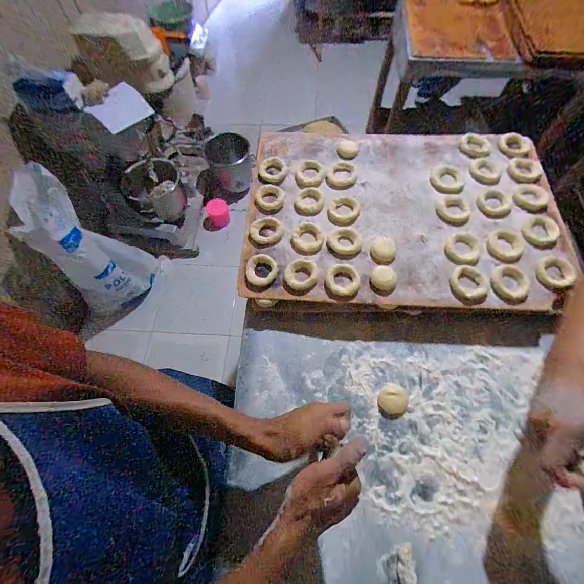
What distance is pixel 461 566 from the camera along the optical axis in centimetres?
40.2

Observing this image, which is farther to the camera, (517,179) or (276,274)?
(517,179)

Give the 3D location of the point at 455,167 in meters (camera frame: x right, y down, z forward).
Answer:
(0.354, -0.268, 0.633)

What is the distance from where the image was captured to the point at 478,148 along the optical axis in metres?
0.652

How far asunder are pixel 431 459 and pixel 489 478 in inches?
3.33

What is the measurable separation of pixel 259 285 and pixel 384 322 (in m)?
0.240

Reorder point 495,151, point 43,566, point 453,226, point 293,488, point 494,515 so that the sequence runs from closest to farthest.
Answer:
point 43,566 → point 293,488 → point 494,515 → point 453,226 → point 495,151

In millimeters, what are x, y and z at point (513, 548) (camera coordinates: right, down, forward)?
(307, 356, 407)

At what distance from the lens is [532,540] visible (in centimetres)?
40.6

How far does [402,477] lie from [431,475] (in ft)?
0.145

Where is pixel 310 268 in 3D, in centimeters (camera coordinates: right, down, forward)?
(3.3, -4.3, 53.6)

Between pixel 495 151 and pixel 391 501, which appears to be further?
pixel 495 151

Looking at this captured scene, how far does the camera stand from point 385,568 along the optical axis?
0.400 meters

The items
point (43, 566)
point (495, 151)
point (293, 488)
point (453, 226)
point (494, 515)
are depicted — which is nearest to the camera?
point (43, 566)

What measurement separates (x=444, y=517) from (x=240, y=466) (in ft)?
1.008

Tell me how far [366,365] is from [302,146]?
517 mm

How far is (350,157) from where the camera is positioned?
2.133 feet

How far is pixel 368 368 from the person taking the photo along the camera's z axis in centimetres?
51.7

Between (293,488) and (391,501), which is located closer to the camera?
(293,488)

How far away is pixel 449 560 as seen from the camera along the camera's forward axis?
406mm

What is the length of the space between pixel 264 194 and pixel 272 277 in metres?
0.196

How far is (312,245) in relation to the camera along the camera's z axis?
21.96 inches

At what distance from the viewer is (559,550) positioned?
0.402 metres
